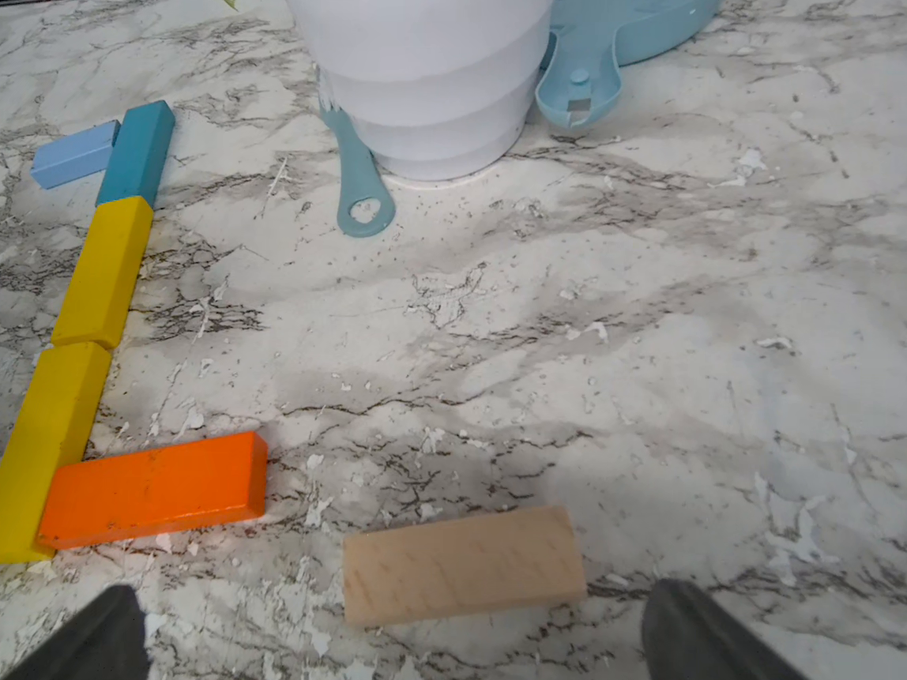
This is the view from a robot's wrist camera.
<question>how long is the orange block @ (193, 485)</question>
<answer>Roughly 9.2 cm.</answer>
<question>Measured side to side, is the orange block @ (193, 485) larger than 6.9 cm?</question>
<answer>No.</answer>
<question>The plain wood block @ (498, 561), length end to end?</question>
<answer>Roughly 7.5 cm.</answer>
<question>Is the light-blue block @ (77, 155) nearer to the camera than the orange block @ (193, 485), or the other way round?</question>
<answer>The orange block.</answer>
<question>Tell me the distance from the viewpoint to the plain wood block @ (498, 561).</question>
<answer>Roughly 16.7 cm.</answer>
